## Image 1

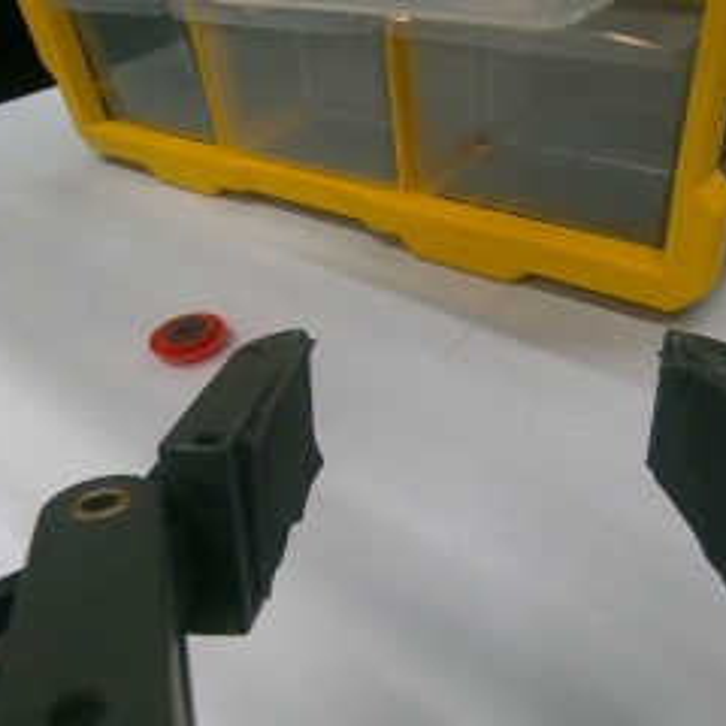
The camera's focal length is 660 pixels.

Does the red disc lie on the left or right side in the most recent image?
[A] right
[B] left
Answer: B
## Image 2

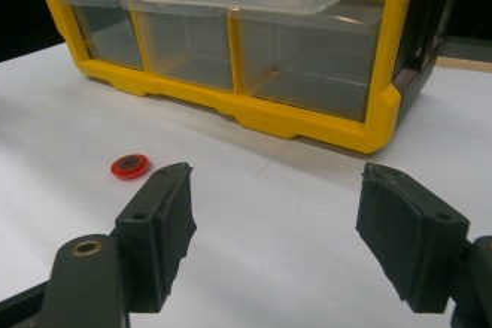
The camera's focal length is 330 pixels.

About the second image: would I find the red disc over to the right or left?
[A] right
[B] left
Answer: B
